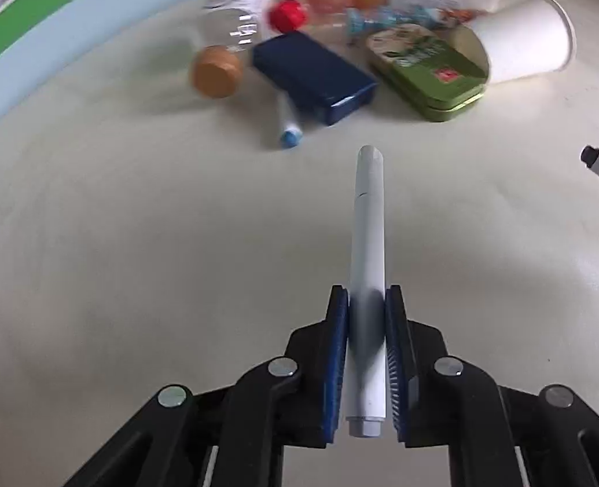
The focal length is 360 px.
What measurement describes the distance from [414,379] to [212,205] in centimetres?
20.1

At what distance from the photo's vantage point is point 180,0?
1.155 feet

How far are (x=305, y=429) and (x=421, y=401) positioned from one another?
26mm

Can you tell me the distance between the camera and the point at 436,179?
0.231 meters

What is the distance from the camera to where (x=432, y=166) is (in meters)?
0.236

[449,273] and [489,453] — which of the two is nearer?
[489,453]

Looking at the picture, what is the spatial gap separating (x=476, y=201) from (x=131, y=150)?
0.279 meters

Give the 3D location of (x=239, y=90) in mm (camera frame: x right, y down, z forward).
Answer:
(-56, -131, 289)

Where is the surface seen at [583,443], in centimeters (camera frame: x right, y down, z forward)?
(5.4, 4.2, 4.6)

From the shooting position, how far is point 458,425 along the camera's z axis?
2.41 inches

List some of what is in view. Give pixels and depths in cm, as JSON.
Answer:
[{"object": "pale round table", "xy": [133, 260], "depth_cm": 23.9}, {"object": "tipped white paper cup", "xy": [527, 37], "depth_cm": 19.9}, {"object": "plain white marker", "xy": [368, 255], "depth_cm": 13.0}]

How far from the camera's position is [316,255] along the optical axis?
0.222 m

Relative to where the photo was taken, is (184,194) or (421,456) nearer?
(421,456)

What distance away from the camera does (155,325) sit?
219mm

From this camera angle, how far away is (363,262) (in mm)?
129

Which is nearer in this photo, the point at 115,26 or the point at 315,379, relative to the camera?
the point at 315,379

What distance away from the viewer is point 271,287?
0.717 ft

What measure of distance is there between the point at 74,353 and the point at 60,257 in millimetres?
80
